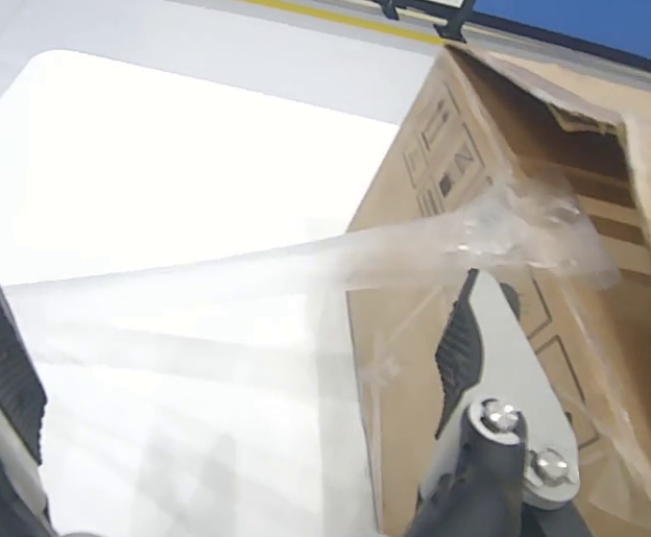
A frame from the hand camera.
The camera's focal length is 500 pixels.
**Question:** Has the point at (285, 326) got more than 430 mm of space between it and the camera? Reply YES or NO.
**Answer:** NO.

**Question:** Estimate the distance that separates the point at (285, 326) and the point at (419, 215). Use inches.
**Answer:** ~4 in.

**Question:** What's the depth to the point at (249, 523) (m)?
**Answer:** ~0.24 m.

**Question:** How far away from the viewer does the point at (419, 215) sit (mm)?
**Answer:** ~267 mm.

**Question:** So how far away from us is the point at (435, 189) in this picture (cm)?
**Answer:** ~26 cm.

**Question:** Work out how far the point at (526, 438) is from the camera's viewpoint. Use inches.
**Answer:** ~3 in.

